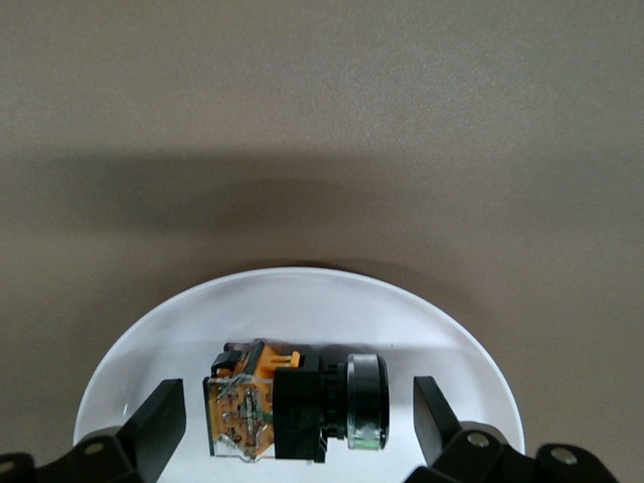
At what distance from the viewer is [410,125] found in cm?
14.3

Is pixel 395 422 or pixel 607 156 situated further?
pixel 395 422

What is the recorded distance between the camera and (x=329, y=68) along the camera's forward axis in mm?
139

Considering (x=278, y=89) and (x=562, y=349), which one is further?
(x=562, y=349)

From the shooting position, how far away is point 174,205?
151mm

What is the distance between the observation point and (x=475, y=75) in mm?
139

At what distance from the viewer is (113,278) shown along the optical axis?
0.519 ft

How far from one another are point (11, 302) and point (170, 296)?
6.7cm

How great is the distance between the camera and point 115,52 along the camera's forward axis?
0.14m

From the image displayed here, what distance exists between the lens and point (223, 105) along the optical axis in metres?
0.14

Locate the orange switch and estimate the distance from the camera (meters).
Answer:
(292, 401), 0.138 meters

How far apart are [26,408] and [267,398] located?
119mm

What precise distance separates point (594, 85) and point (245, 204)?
0.14m

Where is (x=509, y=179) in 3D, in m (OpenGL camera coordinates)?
(0.071, 0.024, -0.148)

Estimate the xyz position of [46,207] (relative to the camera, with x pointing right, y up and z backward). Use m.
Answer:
(-0.109, 0.014, -0.151)

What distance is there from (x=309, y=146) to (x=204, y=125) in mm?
39

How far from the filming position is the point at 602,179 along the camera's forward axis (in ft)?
0.49
